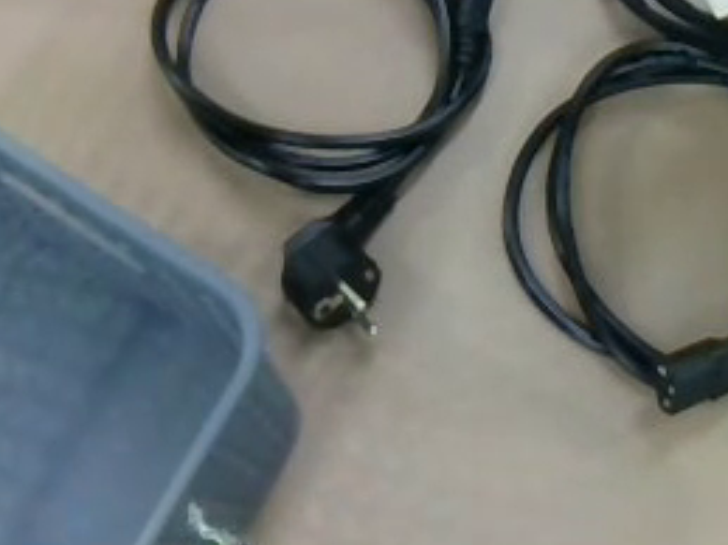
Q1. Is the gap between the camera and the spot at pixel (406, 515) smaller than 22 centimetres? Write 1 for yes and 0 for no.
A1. 0

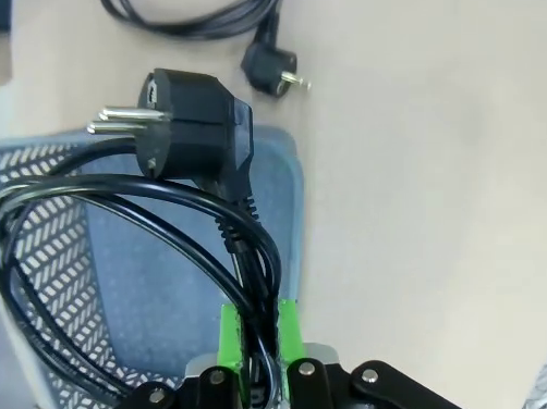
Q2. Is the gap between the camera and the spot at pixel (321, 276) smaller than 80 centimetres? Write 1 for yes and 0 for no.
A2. 1

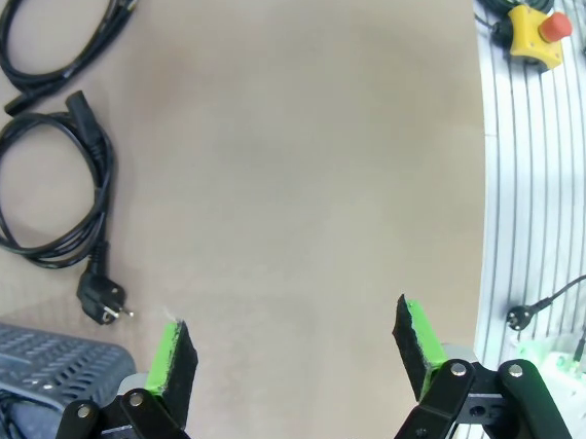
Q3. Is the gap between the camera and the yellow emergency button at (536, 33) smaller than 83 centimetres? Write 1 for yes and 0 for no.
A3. 1

